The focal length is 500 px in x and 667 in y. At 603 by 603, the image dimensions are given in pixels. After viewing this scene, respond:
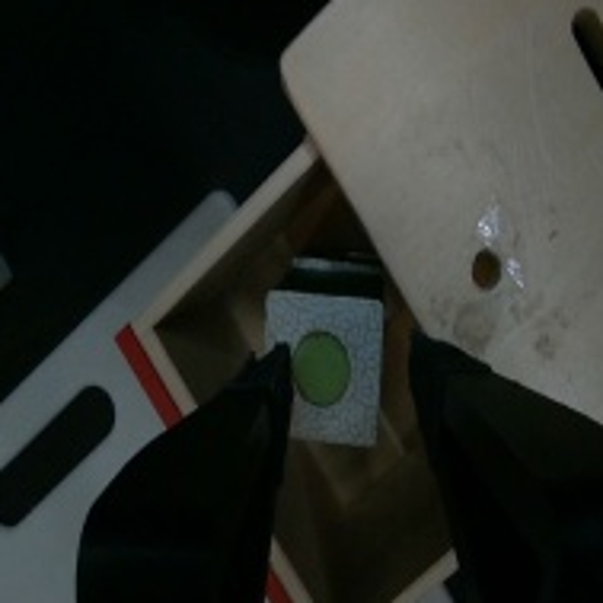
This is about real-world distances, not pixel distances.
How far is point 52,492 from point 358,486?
172 millimetres

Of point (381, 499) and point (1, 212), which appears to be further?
point (1, 212)

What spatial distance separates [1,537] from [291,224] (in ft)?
0.695

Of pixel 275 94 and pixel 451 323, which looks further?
pixel 275 94

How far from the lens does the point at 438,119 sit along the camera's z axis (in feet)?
0.526

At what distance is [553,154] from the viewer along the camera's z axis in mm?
157

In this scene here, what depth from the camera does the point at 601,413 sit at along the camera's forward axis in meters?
0.158

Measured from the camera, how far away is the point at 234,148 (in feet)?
0.882

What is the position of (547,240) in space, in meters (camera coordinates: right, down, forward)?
(0.080, -0.015, 0.158)

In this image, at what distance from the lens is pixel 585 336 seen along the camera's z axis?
0.518ft

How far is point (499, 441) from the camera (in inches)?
3.42

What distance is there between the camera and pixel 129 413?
0.918ft

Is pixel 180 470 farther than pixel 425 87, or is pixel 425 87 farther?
pixel 425 87

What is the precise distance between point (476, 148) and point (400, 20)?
0.040 metres

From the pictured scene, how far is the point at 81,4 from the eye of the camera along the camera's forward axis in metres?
0.273

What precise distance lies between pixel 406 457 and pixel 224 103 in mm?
170

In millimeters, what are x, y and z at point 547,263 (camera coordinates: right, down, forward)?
(80, -9, 158)

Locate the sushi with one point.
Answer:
(333, 374)
